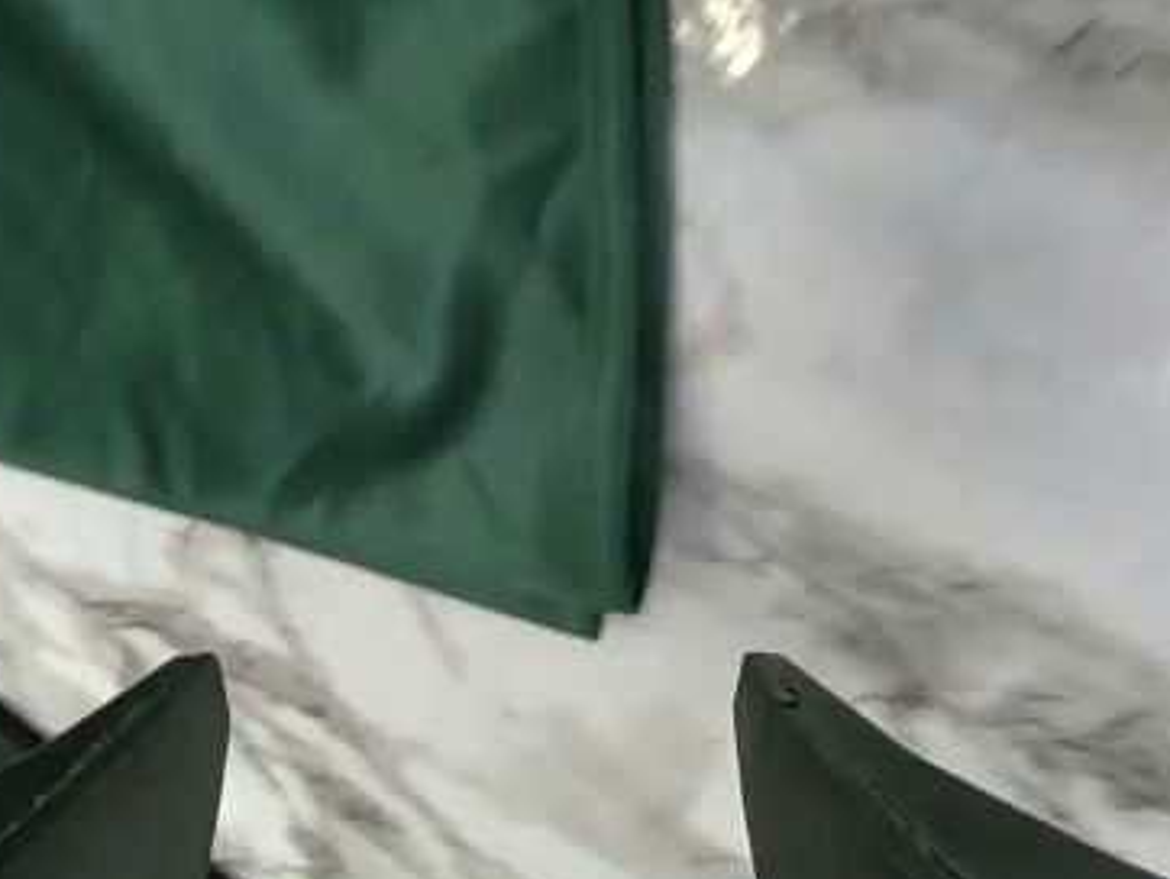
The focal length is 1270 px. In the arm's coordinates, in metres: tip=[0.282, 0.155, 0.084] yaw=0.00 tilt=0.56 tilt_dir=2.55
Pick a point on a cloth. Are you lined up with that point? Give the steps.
Cloth: pixel (137, 114)
Going straight down, the gripper lands at: (706, 415)
Error right in the picture ~ -0.107 m
Error up in the picture ~ 0.037 m
Picture right, in the arm's axes = (cos(yaw), sin(yaw)) = (cos(0.00), sin(0.00)) = (1.000, 0.000)
Picture up, in the arm's axes = (-sin(yaw), cos(yaw)) = (0.000, 1.000)
Move = error right * picture right + error up * picture up = -0.107 * (1.000, 0.000) + 0.037 * (0.000, 1.000) = (-0.107, 0.037) m
Goal = tip + move = (0.282, 0.155) + (-0.107, 0.037) = (0.175, 0.192) m
Length of the move = sqrt((-0.107)**2 + 0.037**2) = 0.113 m
Lined up (within 0.02 m)? 0.113 >= 0.02, so no
